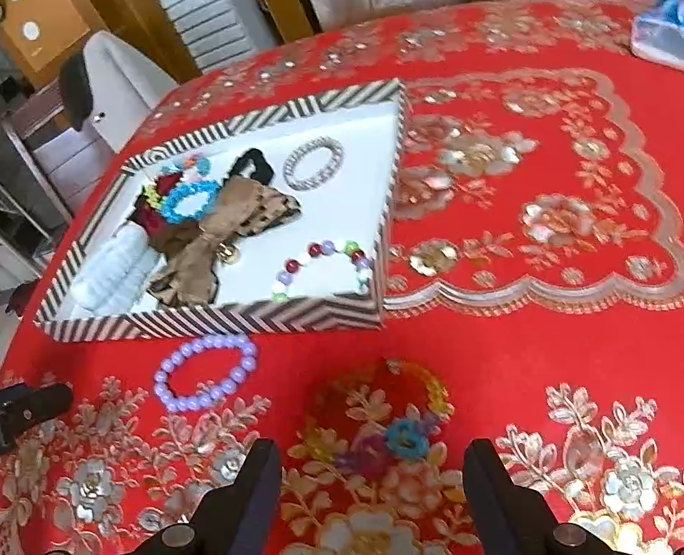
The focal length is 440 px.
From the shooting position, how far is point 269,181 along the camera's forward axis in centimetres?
36.8

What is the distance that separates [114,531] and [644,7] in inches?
31.86

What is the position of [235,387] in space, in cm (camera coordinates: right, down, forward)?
(-6.4, 6.4, 25.1)

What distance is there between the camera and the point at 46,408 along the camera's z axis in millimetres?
195

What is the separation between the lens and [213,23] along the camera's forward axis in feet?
3.379

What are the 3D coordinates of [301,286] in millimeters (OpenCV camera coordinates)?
(-25, 5, 280)

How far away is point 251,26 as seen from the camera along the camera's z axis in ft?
3.571

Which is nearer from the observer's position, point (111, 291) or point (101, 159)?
point (111, 291)

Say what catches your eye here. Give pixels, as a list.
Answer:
- amber bead bracelet [376,403]

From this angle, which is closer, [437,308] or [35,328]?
[437,308]

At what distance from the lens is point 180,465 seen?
23.3cm

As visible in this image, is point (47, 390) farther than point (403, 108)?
No

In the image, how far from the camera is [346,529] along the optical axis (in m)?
0.181

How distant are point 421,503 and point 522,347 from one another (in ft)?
0.303

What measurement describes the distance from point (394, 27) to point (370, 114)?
0.262 meters

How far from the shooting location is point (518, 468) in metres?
0.172

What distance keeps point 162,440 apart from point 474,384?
0.192 meters

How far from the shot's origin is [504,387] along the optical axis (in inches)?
7.82
